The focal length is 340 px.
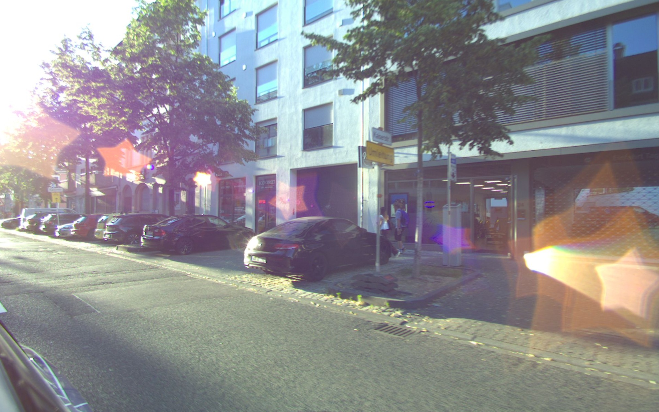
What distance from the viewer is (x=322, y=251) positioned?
7.96 m

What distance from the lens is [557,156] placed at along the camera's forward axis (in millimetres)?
10384

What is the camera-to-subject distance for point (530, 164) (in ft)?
35.0

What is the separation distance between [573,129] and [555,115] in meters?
0.82

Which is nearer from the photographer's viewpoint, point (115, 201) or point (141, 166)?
point (141, 166)

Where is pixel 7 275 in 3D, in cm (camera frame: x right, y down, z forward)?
(-764, 166, 824)

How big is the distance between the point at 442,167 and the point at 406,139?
6.13ft

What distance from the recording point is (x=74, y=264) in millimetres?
10292

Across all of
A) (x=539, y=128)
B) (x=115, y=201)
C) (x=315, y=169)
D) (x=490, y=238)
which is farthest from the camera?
(x=115, y=201)

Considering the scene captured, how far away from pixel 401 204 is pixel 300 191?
22.4 ft

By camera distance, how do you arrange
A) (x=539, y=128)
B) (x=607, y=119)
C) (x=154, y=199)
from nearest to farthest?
(x=607, y=119) → (x=539, y=128) → (x=154, y=199)

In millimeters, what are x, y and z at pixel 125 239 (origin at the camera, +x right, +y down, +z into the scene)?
(-8688, 1481, 14967)

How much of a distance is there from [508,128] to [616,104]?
4.55 meters

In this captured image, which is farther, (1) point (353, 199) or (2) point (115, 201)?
(2) point (115, 201)

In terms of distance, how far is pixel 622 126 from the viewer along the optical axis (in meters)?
8.79

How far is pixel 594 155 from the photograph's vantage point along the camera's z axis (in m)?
9.85

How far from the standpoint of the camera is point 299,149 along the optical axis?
655 inches

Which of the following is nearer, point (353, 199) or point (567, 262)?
point (567, 262)

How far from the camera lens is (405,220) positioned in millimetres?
11431

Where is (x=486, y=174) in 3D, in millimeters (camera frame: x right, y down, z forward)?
(5475, -1008, 11538)

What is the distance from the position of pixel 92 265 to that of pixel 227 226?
4.71m

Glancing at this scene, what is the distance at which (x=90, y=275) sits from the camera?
8.34m

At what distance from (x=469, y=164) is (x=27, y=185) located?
4395 cm
